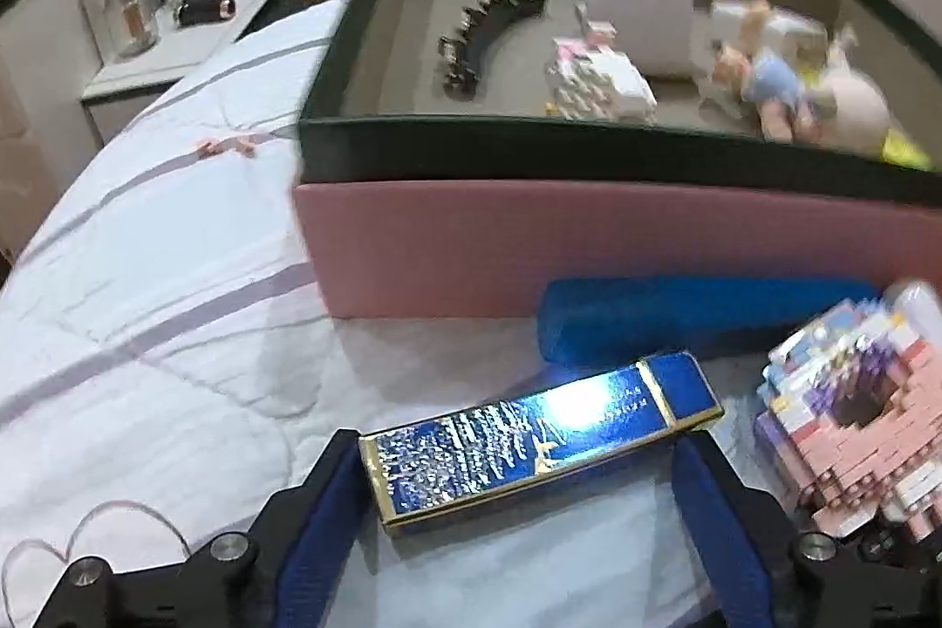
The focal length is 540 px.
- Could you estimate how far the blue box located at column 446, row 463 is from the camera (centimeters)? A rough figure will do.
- I'd say 10cm.
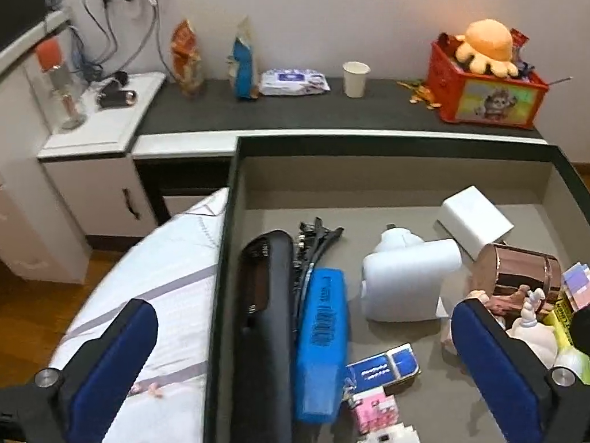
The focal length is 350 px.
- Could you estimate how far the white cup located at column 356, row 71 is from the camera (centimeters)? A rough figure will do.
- I'd say 94cm.
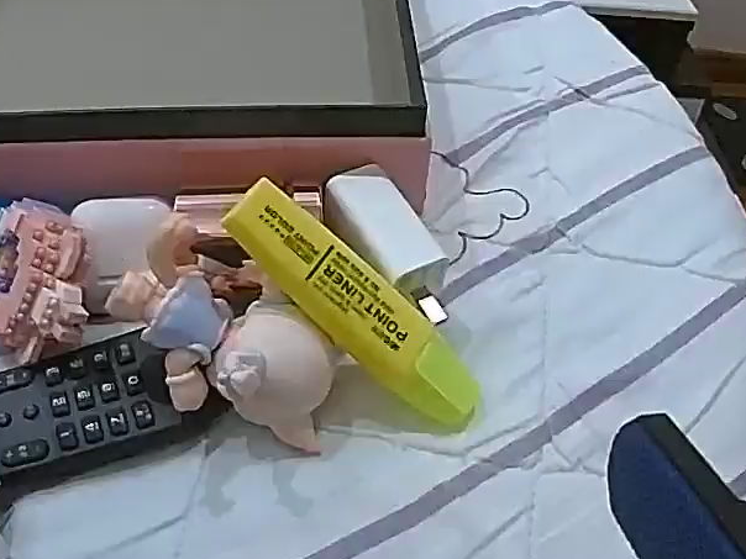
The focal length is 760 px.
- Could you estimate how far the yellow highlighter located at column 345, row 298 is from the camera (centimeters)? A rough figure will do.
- I'd say 24cm.
